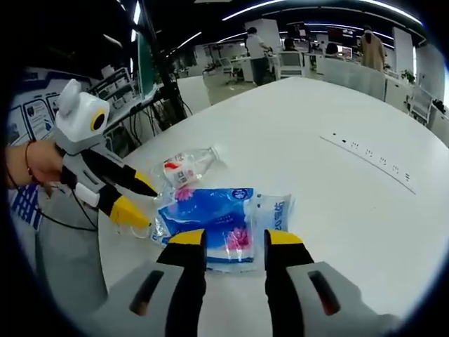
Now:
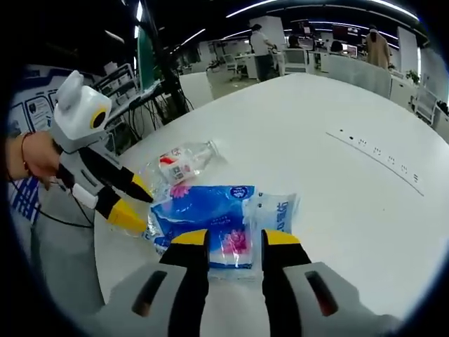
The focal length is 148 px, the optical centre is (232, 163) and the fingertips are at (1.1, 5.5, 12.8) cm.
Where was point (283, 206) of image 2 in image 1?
[279, 206]
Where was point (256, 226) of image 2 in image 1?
[256, 224]
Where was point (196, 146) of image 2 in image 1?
[199, 152]
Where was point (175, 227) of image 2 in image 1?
[182, 227]
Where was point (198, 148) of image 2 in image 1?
[200, 154]
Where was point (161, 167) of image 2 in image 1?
[166, 172]
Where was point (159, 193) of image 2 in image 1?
[165, 196]
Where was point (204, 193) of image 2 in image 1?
[208, 196]
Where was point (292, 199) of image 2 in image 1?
[287, 199]
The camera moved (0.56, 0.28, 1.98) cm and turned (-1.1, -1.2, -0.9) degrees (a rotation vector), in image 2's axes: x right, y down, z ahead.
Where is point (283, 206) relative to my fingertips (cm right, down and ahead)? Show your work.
Same point in image 1: (279, 206)
Lens distortion: small
Corrected for the turn = (279, 206) rotated by (1.1, 1.2, 0.9) degrees = (282, 204)
Disparity in y = 204 − 206 = -2 px, too small to triangulate
Estimated depth ≈ 17.1 cm
Right of the camera ≈ 6.3 cm
Down from the camera ≈ 5.3 cm
Offset = (right, down, depth) − fingertips = (6.3, 5.3, 17.1) − (1.1, 5.5, 12.8) = (5.2, -0.2, 4.3) cm
Between the fingers? no
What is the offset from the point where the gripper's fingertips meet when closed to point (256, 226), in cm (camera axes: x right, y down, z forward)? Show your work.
Same point in image 1: (256, 224)
Lens distortion: small
Corrected for the turn = (256, 224) rotated by (1.1, 1.2, 0.9) degrees = (258, 221)
Disparity in y = 221 − 226 = -5 px, too small to triangulate
Estimated depth ≈ 16.3 cm
Right of the camera ≈ 2.9 cm
Down from the camera ≈ 7.4 cm
Offset = (right, down, depth) − fingertips = (2.9, 7.4, 16.3) − (1.1, 5.5, 12.8) = (1.8, 1.9, 3.5) cm
Between the fingers? no
